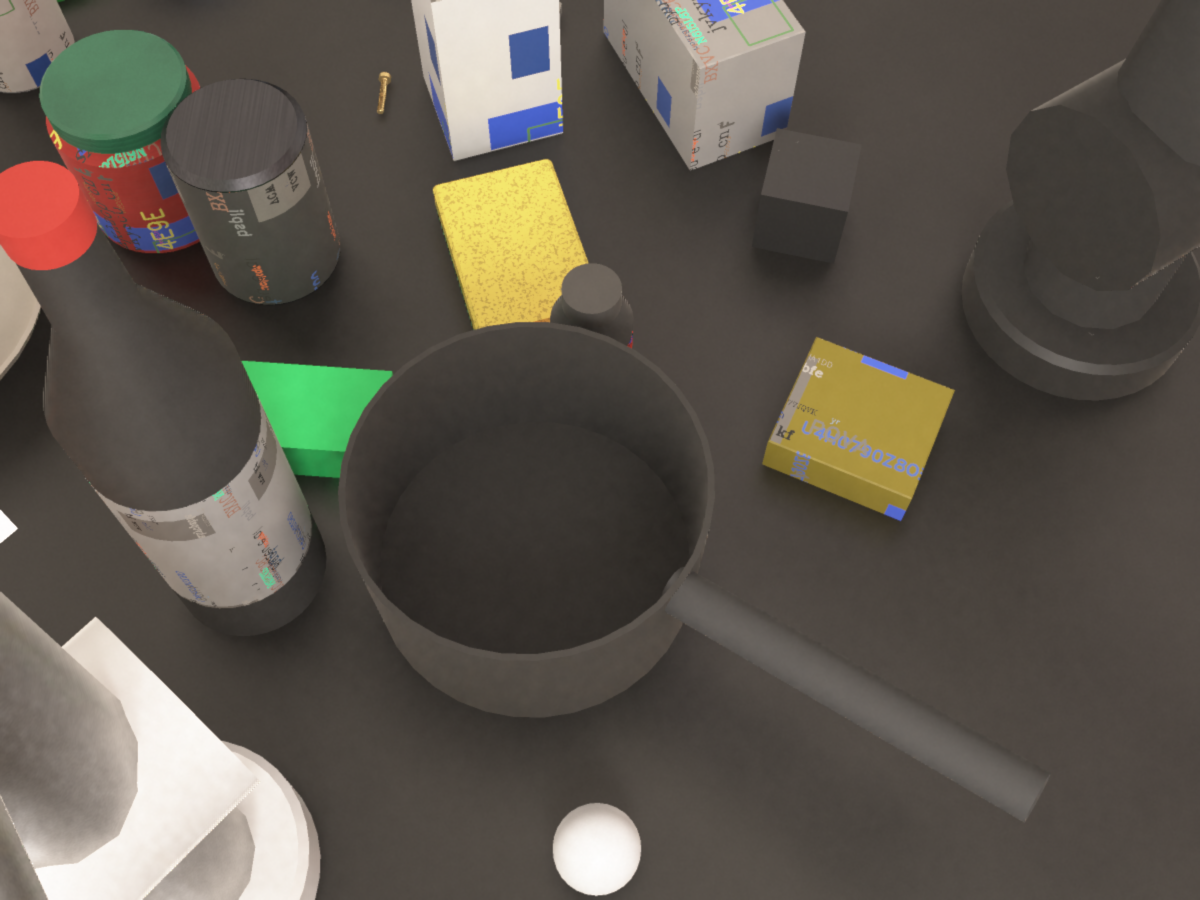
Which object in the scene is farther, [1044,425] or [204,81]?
[204,81]

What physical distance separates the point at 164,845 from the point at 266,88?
399mm

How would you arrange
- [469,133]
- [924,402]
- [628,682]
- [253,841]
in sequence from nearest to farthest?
[253,841], [628,682], [924,402], [469,133]

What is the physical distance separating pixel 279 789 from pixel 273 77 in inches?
18.04

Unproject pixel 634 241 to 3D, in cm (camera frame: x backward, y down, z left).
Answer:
(-77.4, -12.2, -2.0)

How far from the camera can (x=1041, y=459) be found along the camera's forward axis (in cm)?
71.0

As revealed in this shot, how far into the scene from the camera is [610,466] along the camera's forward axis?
2.303 ft

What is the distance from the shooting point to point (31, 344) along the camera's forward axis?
74.0cm

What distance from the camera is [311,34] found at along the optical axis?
84.8 cm

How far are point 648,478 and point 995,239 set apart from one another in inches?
9.32

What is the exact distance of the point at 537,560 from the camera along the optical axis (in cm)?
67.7

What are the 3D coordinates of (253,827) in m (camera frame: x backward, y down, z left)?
(-0.585, 0.167, 0.153)

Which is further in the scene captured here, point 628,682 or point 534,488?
point 534,488

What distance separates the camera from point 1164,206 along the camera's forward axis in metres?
0.583

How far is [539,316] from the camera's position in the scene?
721 mm

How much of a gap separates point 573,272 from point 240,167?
0.572ft

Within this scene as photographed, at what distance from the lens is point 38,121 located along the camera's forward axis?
0.814m

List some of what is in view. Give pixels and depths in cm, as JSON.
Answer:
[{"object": "box", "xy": [858, 428], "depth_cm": 68.6}, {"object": "ball", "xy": [596, 849], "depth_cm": 57.7}]
